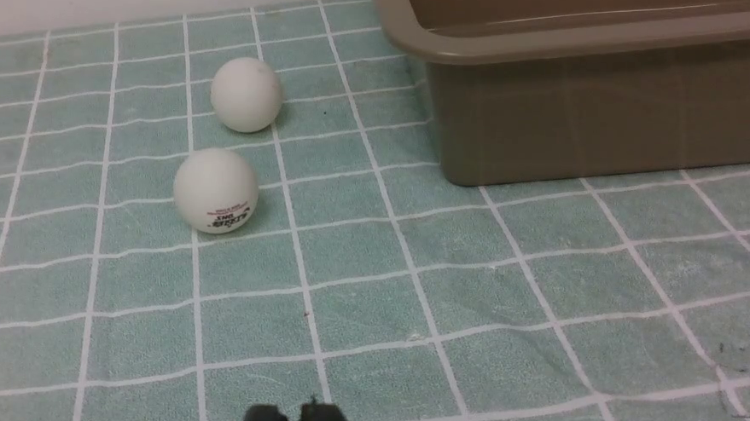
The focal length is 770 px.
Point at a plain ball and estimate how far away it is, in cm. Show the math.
Location: (246, 95)
Endpoints: (233, 59), (258, 130)
Apparent size = √((258 - 233)² + (130 - 59)²) = 75 px
Real size ≈ 4.0 cm
Depth = focal length · real size / apparent size = 770 · 4.0 / 75 = 41.1 cm
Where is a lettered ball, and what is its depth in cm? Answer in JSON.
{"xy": [215, 189], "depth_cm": 34.5}
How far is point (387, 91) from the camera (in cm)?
45.3
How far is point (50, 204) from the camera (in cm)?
38.8
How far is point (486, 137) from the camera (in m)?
0.35
